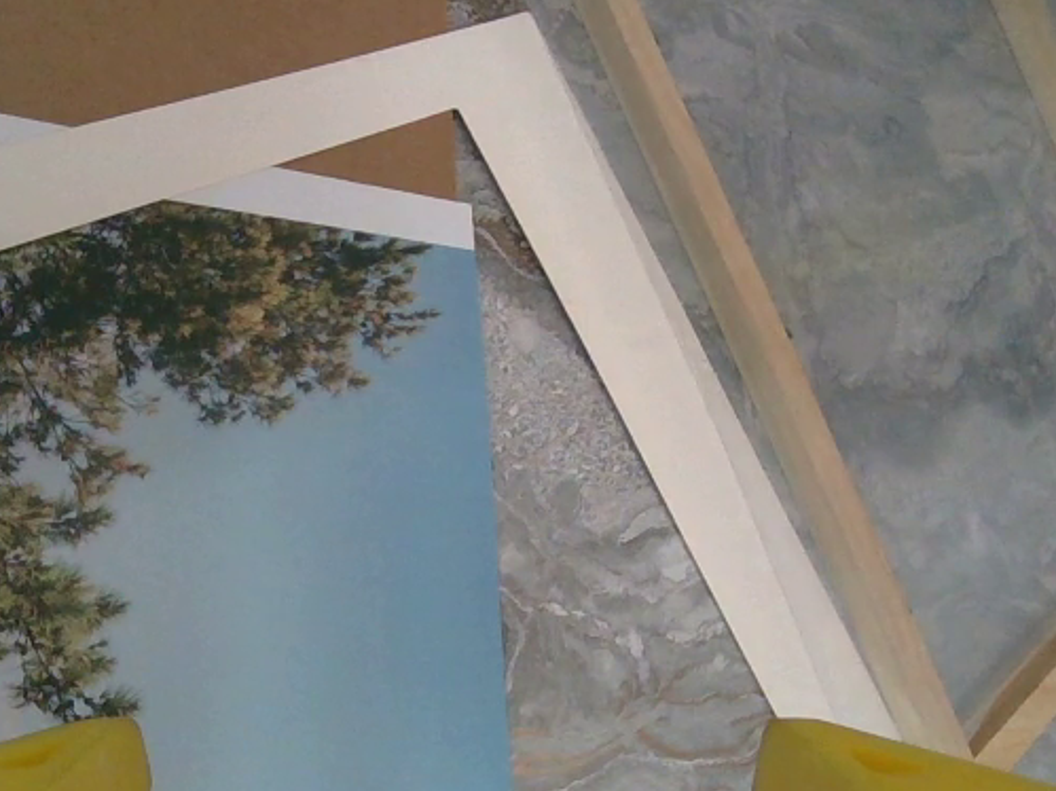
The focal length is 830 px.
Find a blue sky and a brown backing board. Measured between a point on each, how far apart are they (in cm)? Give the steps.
Blue sky: pixel (305, 641), depth ≈ 21.6 cm
Brown backing board: pixel (70, 34), depth ≈ 22.0 cm
Difference across the image ≈ 17.3 cm
Depth difference = 22.0 - 21.6 = 0.4 cm
Distance = sqrt(difference across the image^2 + depth difference^2) = sqrt(17.3^2 + 0.4^2) = 17.3 cm
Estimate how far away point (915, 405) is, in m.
0.358
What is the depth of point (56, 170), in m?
0.211
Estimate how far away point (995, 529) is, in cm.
36.8
